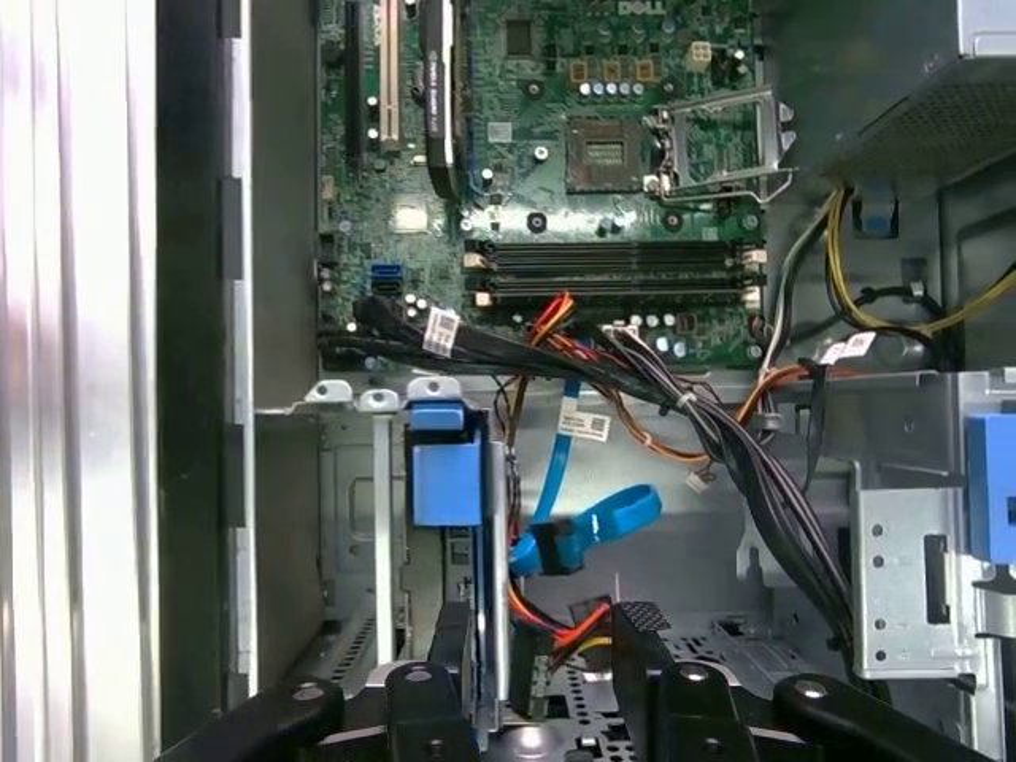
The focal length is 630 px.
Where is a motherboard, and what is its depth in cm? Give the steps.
Pixel: (524, 151)
Edge pixels: (322, 182), (772, 185)
Span in the image = sqrt((772 - 322)^2 + (185 - 182)^2) = 450 px
Physical span ≈ 24.2 cm
Distance = focal length * physical span / span in the image = 630 * 24.2 / 450 = 33.9 cm
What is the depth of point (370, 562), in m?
0.354
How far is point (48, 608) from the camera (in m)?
0.360
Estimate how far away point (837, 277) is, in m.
0.322
